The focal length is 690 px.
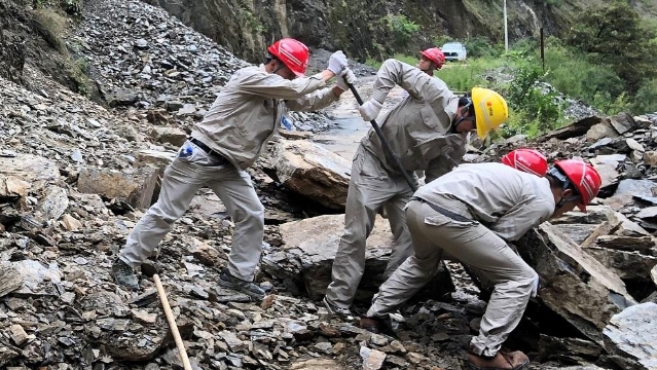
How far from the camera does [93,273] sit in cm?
430

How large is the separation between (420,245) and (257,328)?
3.80ft

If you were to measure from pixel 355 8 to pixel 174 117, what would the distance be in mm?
26207

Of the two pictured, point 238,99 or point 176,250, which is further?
point 176,250

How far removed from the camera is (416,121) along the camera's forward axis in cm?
489

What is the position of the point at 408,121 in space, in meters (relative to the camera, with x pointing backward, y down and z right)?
(-4.92, -0.45, 0.57)

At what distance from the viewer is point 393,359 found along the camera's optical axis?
4.21 meters

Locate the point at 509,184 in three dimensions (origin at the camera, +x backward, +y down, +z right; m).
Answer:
(-4.05, 0.00, 1.07)

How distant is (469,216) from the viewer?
4062mm

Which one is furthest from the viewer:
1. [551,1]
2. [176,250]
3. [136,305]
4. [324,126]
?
[551,1]

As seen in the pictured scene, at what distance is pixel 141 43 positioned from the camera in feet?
47.9

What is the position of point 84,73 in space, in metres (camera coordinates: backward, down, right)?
(-11.98, -1.94, -4.24)

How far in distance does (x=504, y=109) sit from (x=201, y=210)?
359cm

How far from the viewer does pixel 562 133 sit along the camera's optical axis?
1208cm

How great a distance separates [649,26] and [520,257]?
3029 cm

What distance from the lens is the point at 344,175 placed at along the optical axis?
272 inches

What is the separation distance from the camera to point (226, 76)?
558 inches

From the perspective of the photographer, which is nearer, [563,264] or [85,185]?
[563,264]

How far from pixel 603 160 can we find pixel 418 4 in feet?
112

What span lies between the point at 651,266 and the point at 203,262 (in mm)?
3378

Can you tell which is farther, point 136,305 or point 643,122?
point 643,122

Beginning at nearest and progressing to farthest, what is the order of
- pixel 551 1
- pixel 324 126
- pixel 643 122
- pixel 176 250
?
pixel 176 250
pixel 643 122
pixel 324 126
pixel 551 1

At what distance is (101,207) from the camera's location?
571 cm
